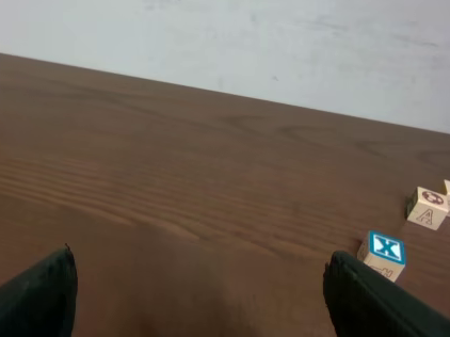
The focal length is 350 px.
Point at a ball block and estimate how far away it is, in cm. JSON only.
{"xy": [426, 207], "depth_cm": 36.3}
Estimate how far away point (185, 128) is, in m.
0.49
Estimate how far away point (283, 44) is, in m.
0.55
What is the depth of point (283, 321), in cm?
26.3
